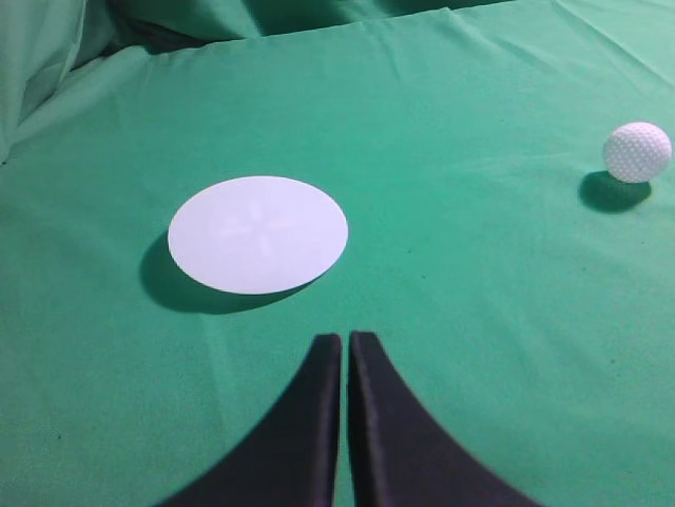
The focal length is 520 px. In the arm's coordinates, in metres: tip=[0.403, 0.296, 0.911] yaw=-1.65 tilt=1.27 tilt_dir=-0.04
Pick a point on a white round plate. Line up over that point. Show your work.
White round plate: pixel (258, 235)
Where the gripper would land: below the image
Error right in the image ~ -0.068 m
Error up in the image ~ 0.193 m
Image right, in the arm's axes = (cos(yaw), sin(yaw)) = (cos(-1.65), sin(-1.65)) = (-0.079, -0.997)
Image up, in the arm's axes = (-sin(yaw), cos(yaw)) = (0.997, -0.079)
Move = error right * image right + error up * image up = -0.068 * (-0.079, -0.997) + 0.193 * (0.997, -0.079) = (0.198, 0.053) m
Goal = tip + move = (0.403, 0.296) + (0.198, 0.053) = (0.601, 0.349) m
Distance to move = sqrt(0.198**2 + 0.053**2) = 0.205 m
Already lined up (within 0.02 m)? 0.205 >= 0.02, so no
